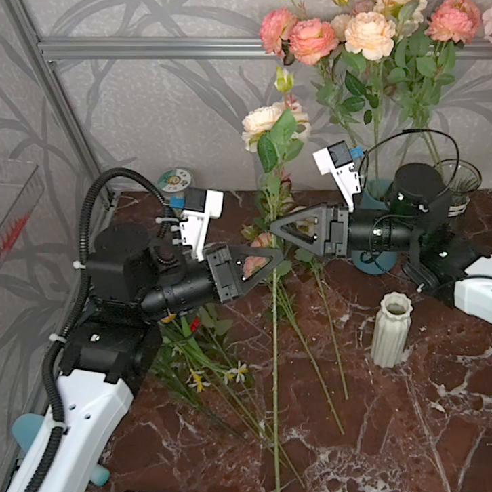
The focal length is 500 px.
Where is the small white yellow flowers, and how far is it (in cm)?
(194, 381), 85.3 cm
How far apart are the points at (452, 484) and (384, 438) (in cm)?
12.8
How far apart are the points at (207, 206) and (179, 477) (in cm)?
48.8
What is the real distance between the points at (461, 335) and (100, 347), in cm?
69.9
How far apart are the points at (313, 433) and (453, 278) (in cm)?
44.0
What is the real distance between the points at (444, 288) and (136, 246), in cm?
35.2
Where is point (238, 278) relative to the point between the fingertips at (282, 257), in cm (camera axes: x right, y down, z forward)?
-5.2, 2.4, -3.3
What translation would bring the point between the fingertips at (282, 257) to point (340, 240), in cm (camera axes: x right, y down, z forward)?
7.5, -2.2, -2.8
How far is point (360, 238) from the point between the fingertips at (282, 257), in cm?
10.4
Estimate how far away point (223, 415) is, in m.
0.88
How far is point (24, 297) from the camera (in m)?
0.94
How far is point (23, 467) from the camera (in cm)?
43.6
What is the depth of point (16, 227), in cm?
74.6
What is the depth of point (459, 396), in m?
0.91
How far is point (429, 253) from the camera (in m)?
0.62
